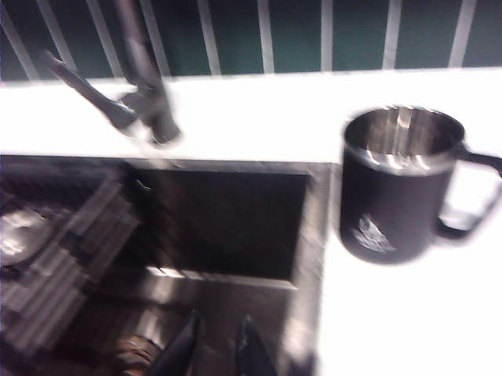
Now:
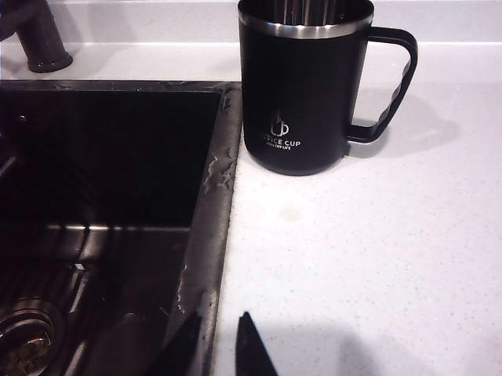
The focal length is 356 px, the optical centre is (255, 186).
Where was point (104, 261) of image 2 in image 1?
[198, 307]
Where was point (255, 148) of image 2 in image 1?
[345, 239]
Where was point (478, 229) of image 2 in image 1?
out of view
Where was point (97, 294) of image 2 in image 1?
hidden
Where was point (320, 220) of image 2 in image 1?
[409, 320]
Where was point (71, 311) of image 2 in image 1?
hidden
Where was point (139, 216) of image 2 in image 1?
[228, 268]
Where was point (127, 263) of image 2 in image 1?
[217, 311]
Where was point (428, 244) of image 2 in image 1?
out of view
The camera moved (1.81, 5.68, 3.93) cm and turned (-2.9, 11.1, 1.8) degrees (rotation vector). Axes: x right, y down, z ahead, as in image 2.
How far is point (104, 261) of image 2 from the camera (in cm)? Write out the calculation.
Match in image 1: (198, 307)
Lens distortion: small
Without the rotation = (198, 307) rotated by (2.9, -11.1, -1.8) degrees = (129, 296)
Disparity in y = 296 - 261 = 35 px
Pixels from centre = 296 - 186 = 110 px
Depth = (focal length * move down - pixels from centre * move ahead) / disparity = (356 * 5.68 - 110 * 3.93) / 35 = (2022.08 - 432.3) / 35 = 1589.78 / 35 = 45.4 cm
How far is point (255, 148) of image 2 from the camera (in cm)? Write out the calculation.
Match in image 1: (345, 239)
Lens distortion: small
Without the rotation = (345, 239) rotated by (2.9, -11.1, -1.8) degrees = (275, 218)
Disparity in y = 218 - 148 = 70 px
Pixels from centre = 218 - 186 = 32 px
Depth = (focal length * move down - pixels from centre * move ahead) / disparity = (356 * 5.68 - 32 * 3.93) / 70 = (2022.08 - 125.76) / 70 = 1896.32 / 70 = 27.1 cm
